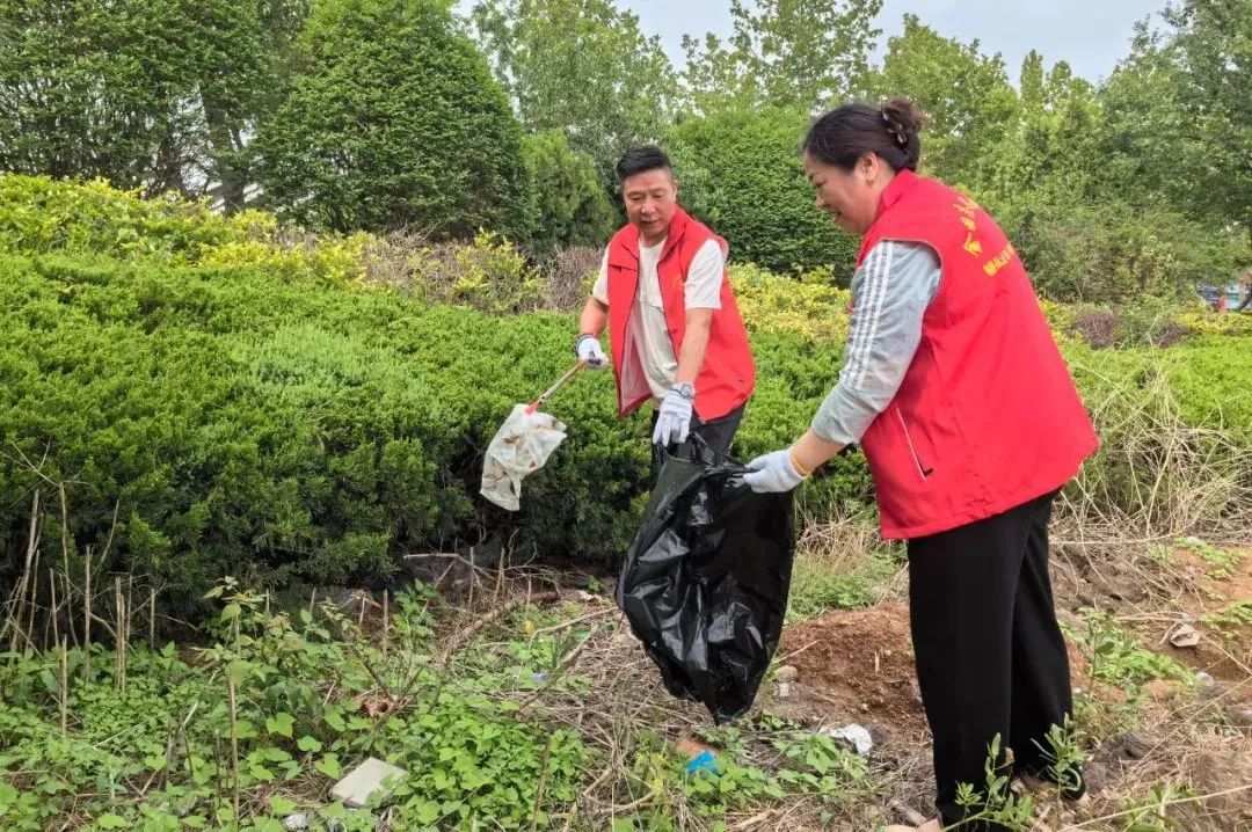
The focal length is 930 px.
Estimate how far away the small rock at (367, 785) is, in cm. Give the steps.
Edges: (343, 803), (393, 764)
Real size ≈ 16.0 cm
Size in the image = sqrt((393 - 343)^2 + (803 - 764)^2) = 63 px
Distance from the camera = focal length * real size / size in the image = 930 * 16.0 / 63 = 236.2 cm
